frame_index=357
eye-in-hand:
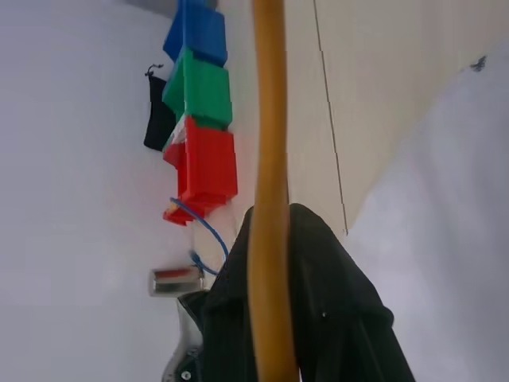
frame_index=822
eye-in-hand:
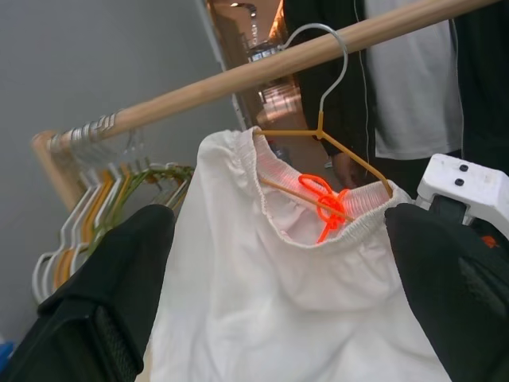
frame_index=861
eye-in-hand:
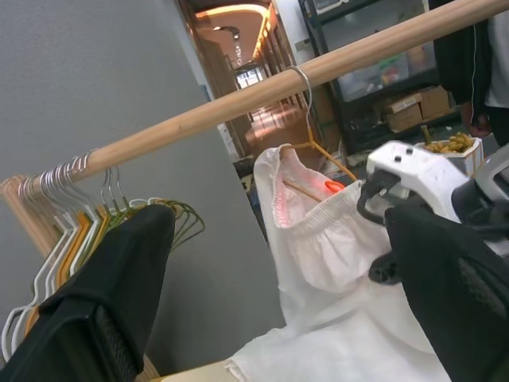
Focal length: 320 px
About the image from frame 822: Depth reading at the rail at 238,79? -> I'd estimate 32.8 centimeters.
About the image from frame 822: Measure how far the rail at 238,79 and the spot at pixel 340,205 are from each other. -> Around 16.5 centimeters.
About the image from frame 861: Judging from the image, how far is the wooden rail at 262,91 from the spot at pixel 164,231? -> Straight line: 23.0 centimeters.
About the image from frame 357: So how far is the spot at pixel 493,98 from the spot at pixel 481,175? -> Roughly 3.8 centimeters.
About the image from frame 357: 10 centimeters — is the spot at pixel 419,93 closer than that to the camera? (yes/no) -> no
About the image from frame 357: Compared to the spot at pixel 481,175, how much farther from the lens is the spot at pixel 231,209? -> Approximately 34.1 centimeters.
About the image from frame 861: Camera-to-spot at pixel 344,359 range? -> Roughly 32.0 centimeters.
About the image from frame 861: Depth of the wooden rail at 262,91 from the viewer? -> Depth: 29.4 centimeters.
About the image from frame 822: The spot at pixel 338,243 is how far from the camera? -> I'd estimate 26.5 centimeters.
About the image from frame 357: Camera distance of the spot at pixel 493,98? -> Somewhere near 14.9 centimeters.
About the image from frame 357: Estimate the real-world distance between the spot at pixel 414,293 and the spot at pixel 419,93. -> 12.6 centimeters or so.
